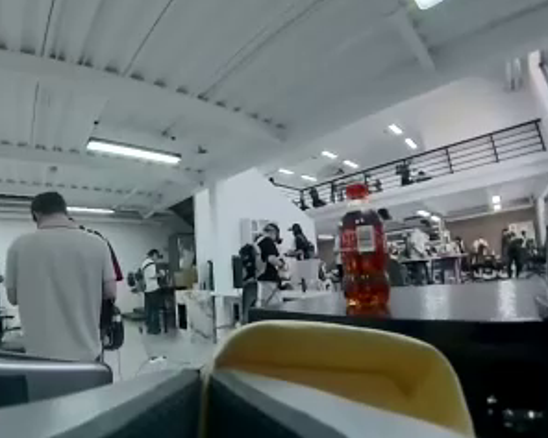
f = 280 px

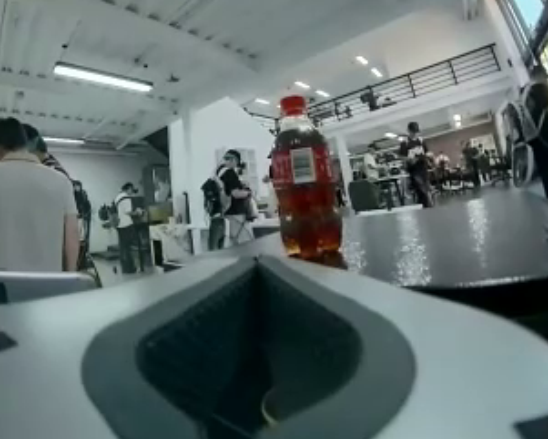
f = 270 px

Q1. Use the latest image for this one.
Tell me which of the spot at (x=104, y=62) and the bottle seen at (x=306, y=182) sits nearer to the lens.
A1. the bottle seen at (x=306, y=182)

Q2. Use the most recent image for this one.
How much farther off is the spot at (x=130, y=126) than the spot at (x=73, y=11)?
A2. 8.3 feet

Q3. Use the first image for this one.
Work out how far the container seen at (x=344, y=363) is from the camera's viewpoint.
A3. 0.4 feet

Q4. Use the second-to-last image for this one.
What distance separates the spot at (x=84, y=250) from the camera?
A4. 3.3 feet

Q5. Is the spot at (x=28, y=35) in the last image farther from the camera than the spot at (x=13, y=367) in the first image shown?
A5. yes

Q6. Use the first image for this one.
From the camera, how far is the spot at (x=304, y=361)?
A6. 0.4 feet

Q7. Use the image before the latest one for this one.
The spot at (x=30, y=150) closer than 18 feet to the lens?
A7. yes

